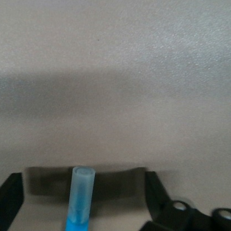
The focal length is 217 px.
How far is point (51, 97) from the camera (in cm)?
14.4
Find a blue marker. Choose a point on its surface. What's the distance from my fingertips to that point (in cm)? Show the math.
Where the fingertips would meet: at (84, 176), depth: about 16.4 cm
Blue marker: at (78, 197), depth: about 14.1 cm
Ahead = object depth - fingertip depth = 14.1 - 16.4 = -2.3 cm
Right of the fingertips: about -0.2 cm
Down from the fingertips: about 0.6 cm
Total distance = sqrt(ahead^2 + right^2 + down^2) = sqrt((-2.3)^2 + (-0.2)^2 + 0.6^2) = 2.4 cm
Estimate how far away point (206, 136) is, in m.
0.146
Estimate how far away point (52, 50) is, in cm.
14.1
